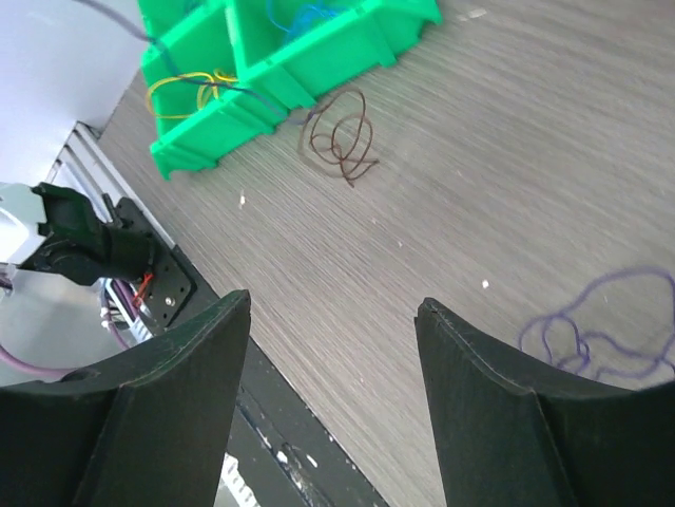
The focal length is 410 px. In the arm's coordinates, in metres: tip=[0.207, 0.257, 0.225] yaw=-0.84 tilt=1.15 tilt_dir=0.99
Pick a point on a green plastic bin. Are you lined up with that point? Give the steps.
Green plastic bin: pixel (373, 31)
Spot straight below the gripper: (465, 324)
Gap right in the picture: about -0.047 m
Gap up in the picture: about 0.241 m
Picture right, in the arm's axes = (cos(yaw), sin(yaw)) = (cos(-0.84), sin(-0.84)) = (0.667, -0.745)
Picture up, in the arm's axes = (-sin(yaw), cos(yaw)) = (0.745, 0.667)
Move = gap right * picture right + gap up * picture up = -0.047 * (0.667, -0.745) + 0.241 * (0.745, 0.667) = (0.148, 0.196) m
Goal = tip + move = (0.207, 0.257) + (0.148, 0.196) = (0.355, 0.453) m
Length of the move = sqrt(0.148^2 + 0.196^2) = 0.246 m
Lined up (within 0.02 m)? 0.246 >= 0.02, so no
